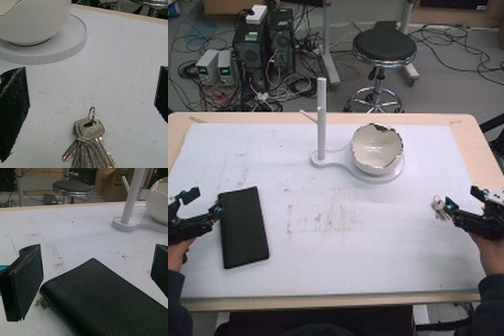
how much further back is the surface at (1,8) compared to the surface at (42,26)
Estimated 2.2 in.
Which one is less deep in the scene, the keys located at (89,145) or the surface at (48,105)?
Should be the keys located at (89,145).
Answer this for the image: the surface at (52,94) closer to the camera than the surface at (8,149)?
nope
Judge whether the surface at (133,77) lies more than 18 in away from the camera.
nope
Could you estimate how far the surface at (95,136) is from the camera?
Looks like 6.8 in.
